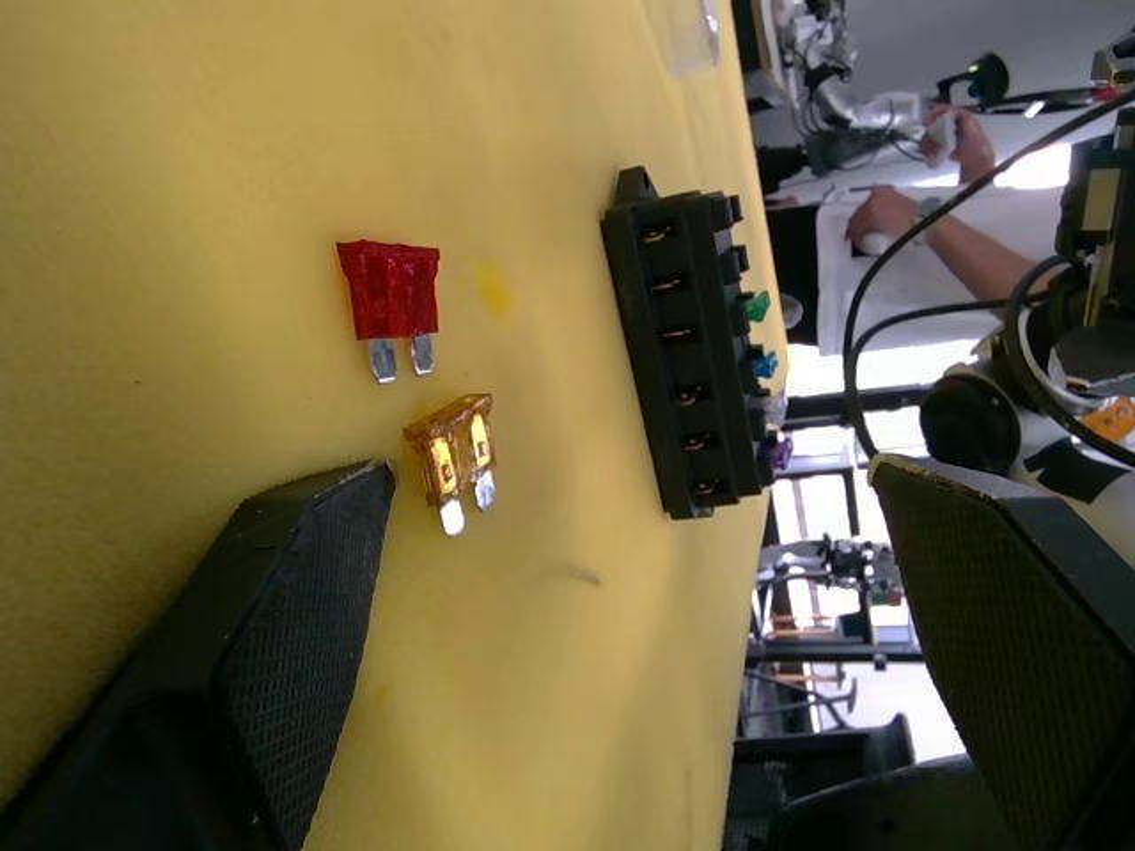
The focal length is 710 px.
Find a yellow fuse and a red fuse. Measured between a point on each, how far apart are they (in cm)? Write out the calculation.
Yellow fuse: at (453, 456), depth ≈ 11.0 cm
Red fuse: at (391, 296), depth ≈ 10.1 cm
Offset in the image plane ≈ 2.4 cm
Depth offset = 11.0 - 10.1 = 0.9 cm
Distance = sqrt(offset in the image plane^2 + depth offset^2) = sqrt(2.4^2 + 0.9^2) = 2.6 cm
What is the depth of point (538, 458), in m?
0.14
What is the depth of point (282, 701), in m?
0.07
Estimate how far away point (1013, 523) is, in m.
0.07
